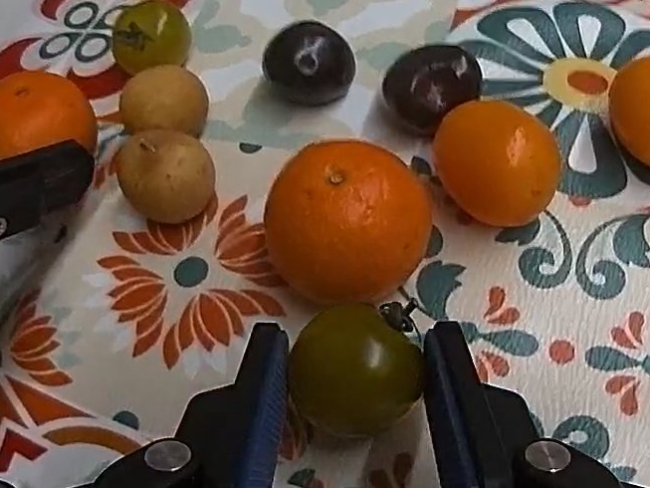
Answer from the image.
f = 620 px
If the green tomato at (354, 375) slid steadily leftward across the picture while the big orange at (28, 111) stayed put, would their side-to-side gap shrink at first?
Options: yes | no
yes
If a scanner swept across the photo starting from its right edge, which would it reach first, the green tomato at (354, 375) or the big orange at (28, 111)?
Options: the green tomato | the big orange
the green tomato
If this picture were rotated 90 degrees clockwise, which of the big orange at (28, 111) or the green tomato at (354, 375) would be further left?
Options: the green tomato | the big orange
the green tomato
